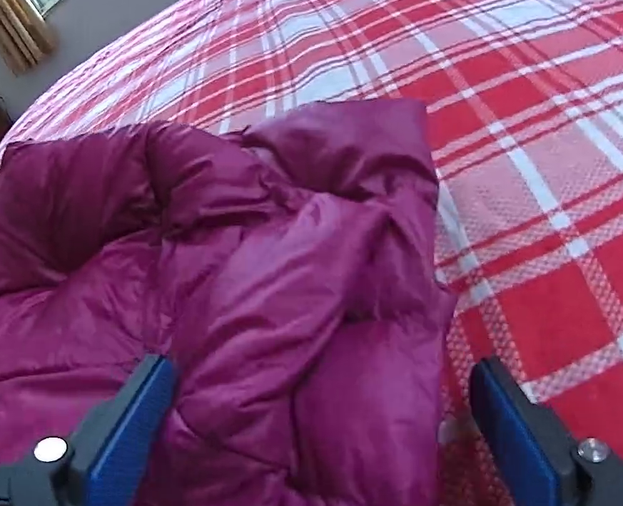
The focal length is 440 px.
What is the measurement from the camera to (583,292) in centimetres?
12.9

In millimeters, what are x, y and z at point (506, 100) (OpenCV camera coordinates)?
(106, -83, 210)

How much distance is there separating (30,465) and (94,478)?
0.014 meters

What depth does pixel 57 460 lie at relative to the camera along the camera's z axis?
67 mm

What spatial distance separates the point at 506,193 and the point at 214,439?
147 millimetres

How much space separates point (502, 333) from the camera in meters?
0.136

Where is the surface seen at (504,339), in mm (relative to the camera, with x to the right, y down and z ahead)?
(64, 29, 134)

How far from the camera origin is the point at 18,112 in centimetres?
214.2

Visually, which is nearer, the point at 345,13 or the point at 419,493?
the point at 419,493

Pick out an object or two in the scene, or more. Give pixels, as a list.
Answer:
- jacket (218, 301)

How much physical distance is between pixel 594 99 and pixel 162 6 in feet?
7.427

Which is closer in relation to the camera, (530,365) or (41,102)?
(530,365)

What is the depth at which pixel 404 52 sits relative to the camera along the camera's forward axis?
0.293m

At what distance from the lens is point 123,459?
80 millimetres

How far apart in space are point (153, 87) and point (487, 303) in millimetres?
513

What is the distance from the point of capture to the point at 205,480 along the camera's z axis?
0.326 feet

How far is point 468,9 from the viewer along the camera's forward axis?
303mm

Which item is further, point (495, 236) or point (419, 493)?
point (495, 236)
